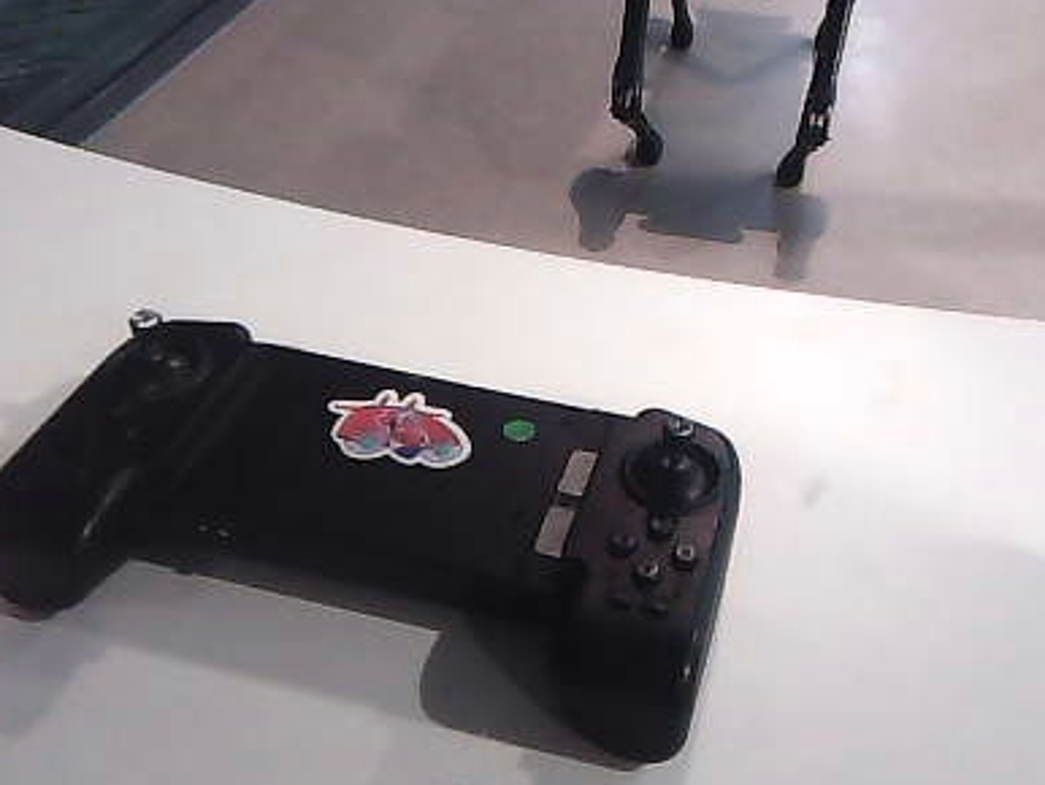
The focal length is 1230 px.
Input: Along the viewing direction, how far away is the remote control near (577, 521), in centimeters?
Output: roughly 35.5 centimeters
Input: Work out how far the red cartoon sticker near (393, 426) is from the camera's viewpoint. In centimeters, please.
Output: roughly 39.4 centimeters
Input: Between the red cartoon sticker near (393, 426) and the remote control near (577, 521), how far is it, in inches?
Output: roughly 3.0 inches
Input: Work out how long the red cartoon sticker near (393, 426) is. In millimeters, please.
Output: roughly 41 millimeters
